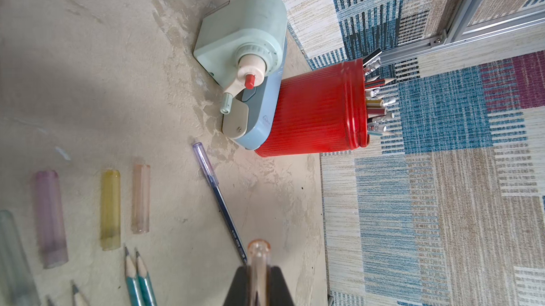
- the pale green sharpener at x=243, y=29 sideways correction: Left 1.6 cm.
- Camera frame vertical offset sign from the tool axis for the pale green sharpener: Up.
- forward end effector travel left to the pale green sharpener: 14.8 cm.
